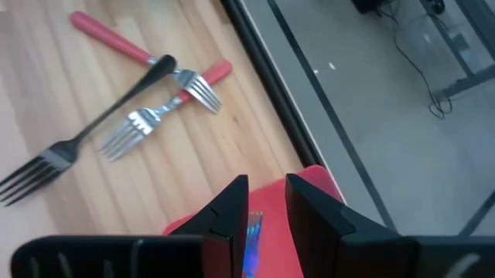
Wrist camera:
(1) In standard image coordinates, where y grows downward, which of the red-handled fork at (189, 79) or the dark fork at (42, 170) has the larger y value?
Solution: the dark fork
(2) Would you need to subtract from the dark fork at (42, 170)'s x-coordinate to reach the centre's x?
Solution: no
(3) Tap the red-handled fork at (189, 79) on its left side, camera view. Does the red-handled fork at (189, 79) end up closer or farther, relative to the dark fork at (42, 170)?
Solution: farther
